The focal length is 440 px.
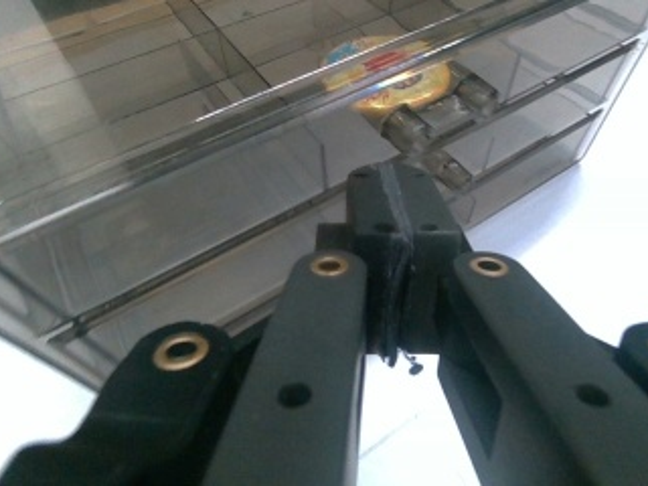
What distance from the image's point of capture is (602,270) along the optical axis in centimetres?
18.4

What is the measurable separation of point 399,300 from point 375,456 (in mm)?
85

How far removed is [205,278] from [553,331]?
0.299 ft

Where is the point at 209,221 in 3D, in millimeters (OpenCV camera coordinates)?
(-28, -5, 111)

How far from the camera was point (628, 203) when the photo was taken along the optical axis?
20.3 cm

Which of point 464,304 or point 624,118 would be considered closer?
point 464,304

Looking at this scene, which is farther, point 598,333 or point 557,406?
point 598,333

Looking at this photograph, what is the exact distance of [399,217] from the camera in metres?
0.091

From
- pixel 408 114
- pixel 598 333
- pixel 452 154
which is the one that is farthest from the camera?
pixel 598 333

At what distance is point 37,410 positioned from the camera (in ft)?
0.547

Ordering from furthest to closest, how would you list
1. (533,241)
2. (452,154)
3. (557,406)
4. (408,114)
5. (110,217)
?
(533,241) → (452,154) → (408,114) → (110,217) → (557,406)

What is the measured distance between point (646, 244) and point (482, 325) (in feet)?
0.574

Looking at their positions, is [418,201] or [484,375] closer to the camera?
[484,375]

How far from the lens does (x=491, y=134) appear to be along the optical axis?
0.501 feet

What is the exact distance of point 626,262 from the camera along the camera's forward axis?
18.5 centimetres

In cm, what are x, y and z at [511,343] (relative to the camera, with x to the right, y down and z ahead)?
(2.6, 1.4, 6.0)

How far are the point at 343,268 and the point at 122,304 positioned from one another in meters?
0.064

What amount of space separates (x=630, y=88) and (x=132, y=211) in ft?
0.939

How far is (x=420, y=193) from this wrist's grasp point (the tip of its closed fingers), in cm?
1.4

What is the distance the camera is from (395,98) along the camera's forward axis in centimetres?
11.7

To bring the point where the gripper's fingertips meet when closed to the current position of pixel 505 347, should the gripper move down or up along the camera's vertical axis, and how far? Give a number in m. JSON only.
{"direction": "down", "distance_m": 0.019}

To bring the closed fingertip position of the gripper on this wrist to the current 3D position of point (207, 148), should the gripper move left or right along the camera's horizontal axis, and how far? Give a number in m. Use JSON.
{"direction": "left", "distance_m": 0.037}

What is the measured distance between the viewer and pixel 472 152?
154 millimetres

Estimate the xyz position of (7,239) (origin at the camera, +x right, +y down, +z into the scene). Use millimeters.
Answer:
(-58, -1, 85)

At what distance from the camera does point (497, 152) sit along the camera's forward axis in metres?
0.164

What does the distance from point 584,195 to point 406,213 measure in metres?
0.160

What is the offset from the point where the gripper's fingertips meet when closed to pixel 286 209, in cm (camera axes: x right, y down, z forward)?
(-2.3, -0.5, 1.7)
